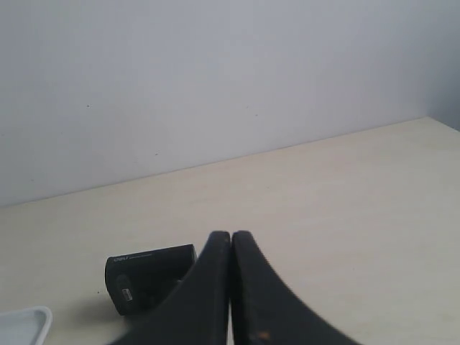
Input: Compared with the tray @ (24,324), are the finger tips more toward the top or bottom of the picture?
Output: The finger tips are nearer the top of the picture than the tray @ (24,324).
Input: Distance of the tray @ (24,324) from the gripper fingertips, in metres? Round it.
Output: The fingertips are 0.40 metres from the tray @ (24,324).
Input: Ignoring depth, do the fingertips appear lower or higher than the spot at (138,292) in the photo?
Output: In the photo, the fingertips appear higher than the spot at (138,292).
